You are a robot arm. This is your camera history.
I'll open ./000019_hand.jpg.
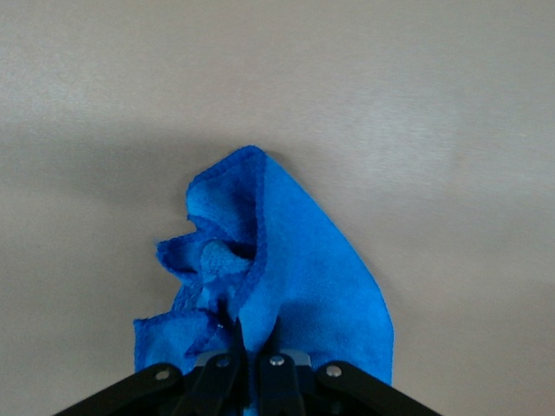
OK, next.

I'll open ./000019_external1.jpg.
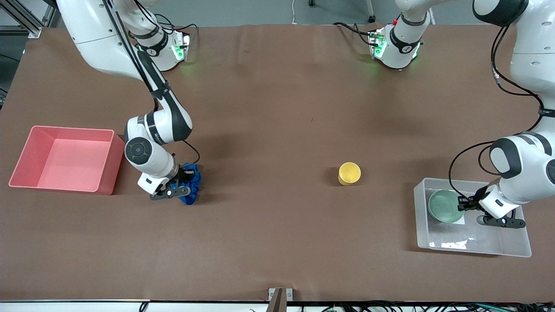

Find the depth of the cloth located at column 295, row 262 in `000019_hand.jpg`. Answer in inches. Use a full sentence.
The image puts the cloth located at column 295, row 262 in `000019_hand.jpg` at a depth of 5.9 inches.
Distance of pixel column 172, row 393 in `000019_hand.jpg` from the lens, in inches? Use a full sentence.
The range from the camera to pixel column 172, row 393 in `000019_hand.jpg` is 4.1 inches.
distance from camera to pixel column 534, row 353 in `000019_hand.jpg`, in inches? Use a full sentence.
Measured from the camera, pixel column 534, row 353 in `000019_hand.jpg` is 7.3 inches away.
